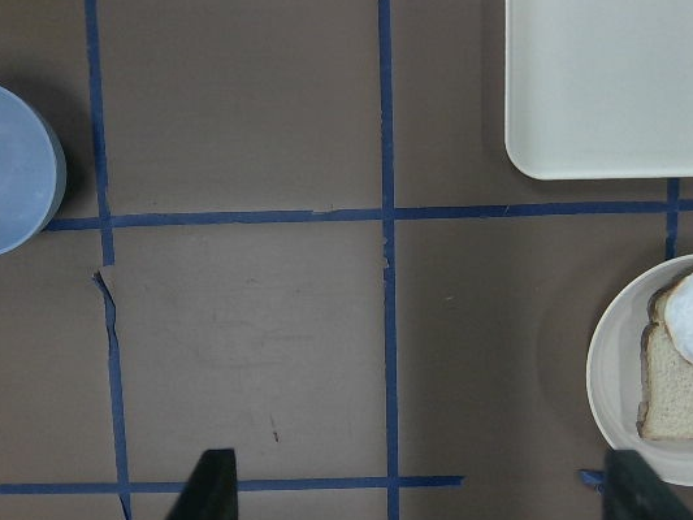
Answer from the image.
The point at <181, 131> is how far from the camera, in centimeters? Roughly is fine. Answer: 51 cm
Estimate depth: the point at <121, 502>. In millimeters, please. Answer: 549 mm
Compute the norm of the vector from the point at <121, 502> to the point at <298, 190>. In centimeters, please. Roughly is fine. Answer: 32 cm
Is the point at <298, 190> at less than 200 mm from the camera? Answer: no
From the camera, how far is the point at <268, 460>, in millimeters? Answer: 539 mm
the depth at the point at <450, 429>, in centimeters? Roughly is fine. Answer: 53 cm
